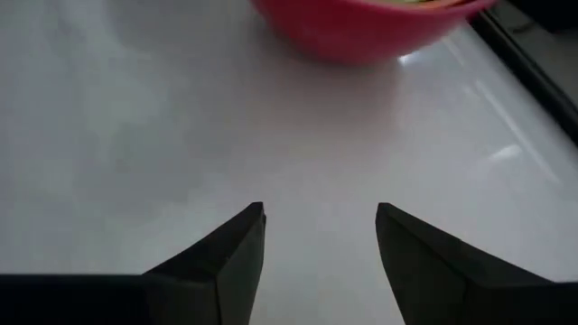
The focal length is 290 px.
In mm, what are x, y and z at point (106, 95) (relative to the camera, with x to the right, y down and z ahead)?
(-157, -59, 247)

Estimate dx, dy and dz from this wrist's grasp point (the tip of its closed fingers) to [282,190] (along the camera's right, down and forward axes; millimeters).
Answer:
(-18, 3, 129)

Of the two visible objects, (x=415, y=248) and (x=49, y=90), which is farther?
(x=49, y=90)

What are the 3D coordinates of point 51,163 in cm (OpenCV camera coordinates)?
(-17.8, 0.0, 21.6)

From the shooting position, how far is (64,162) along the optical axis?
0.218 m

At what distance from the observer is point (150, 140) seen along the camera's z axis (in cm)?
23.7

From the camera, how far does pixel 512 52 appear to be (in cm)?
33.5

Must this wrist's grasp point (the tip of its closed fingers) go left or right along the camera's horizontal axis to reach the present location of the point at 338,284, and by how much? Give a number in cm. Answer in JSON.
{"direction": "right", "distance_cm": 2.4}

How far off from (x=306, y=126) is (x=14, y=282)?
0.241 meters

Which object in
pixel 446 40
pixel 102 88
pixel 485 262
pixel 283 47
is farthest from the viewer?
pixel 446 40

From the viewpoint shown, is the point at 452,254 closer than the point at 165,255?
Yes

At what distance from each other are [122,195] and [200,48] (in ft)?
0.516

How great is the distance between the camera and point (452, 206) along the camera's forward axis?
0.842 ft

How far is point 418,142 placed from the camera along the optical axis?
280 mm

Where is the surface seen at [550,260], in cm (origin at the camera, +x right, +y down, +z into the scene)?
(22.2, 8.2, 24.9)

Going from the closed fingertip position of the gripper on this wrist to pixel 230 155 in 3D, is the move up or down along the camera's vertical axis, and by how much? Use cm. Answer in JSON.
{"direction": "up", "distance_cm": 2.6}

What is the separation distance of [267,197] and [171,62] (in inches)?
6.18

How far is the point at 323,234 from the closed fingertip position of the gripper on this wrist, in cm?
12.6

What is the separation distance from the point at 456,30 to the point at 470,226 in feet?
0.813

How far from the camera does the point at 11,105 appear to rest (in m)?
0.230

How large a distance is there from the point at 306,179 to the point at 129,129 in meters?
0.150

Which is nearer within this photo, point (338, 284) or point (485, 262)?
point (485, 262)

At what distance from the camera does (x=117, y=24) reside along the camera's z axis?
0.281 metres

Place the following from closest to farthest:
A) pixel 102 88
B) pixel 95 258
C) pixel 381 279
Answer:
pixel 95 258 → pixel 381 279 → pixel 102 88

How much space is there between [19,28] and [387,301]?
0.387 meters

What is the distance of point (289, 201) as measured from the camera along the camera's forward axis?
23.5 centimetres

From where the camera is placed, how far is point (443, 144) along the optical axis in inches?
11.14
